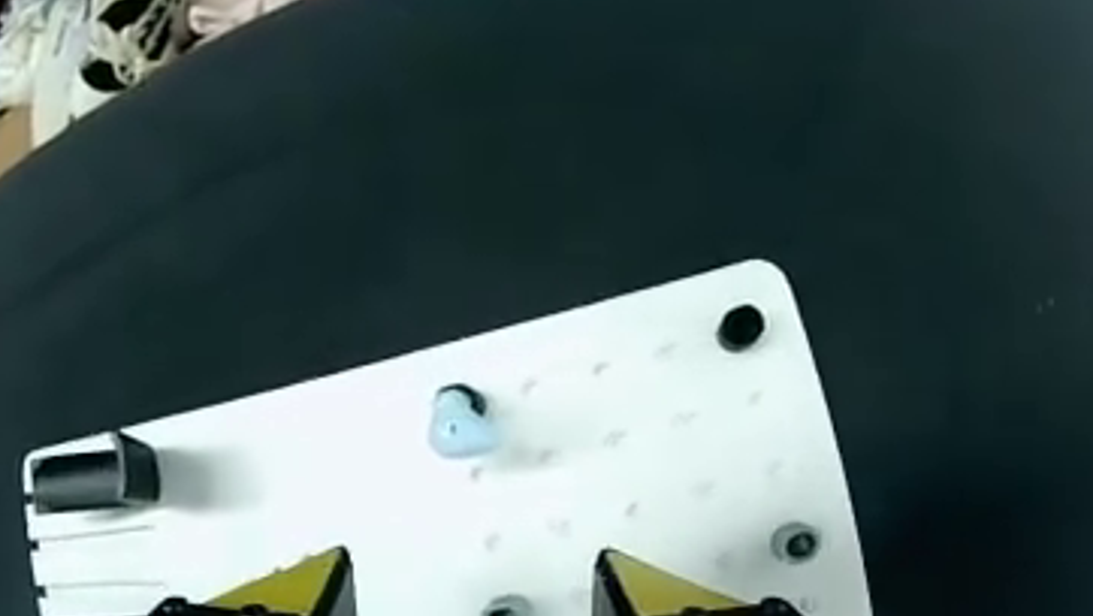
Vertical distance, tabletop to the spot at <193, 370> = 0.0 inches.
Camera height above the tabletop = 7.3 inches.
